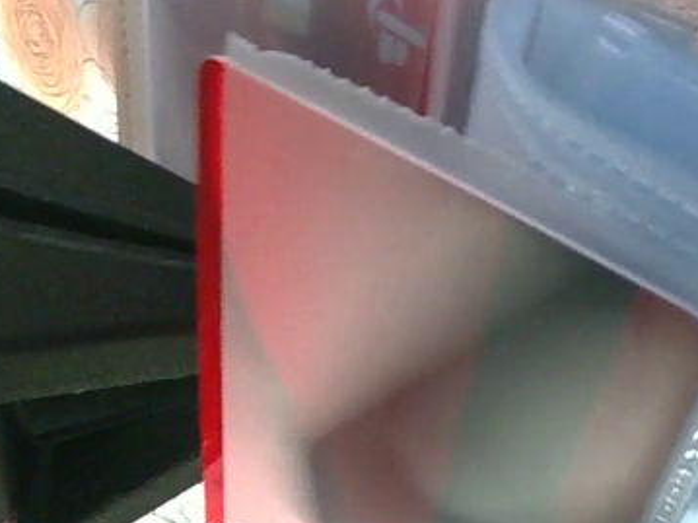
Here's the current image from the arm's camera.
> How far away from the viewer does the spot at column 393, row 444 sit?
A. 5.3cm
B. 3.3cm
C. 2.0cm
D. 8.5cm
D
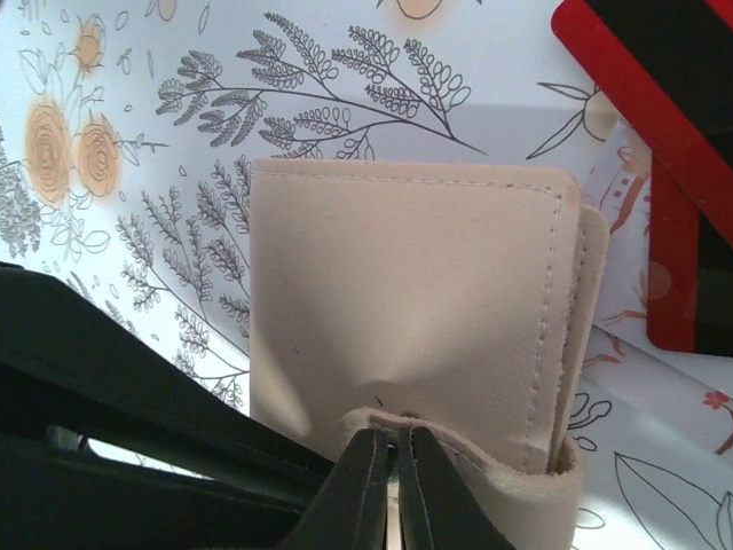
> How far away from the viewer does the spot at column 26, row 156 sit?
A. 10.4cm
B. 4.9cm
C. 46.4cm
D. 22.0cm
D
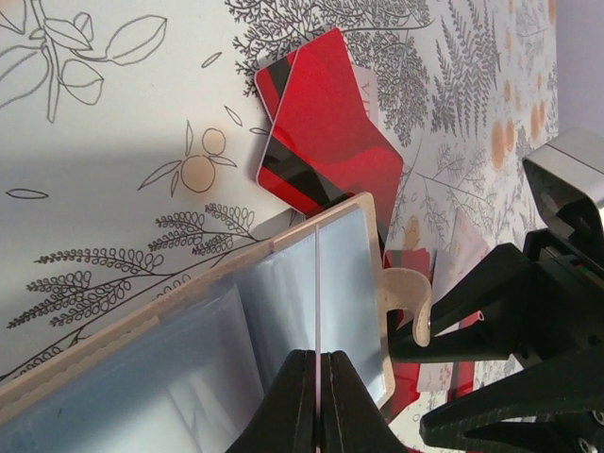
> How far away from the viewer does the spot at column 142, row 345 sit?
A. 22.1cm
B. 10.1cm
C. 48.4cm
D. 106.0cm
B
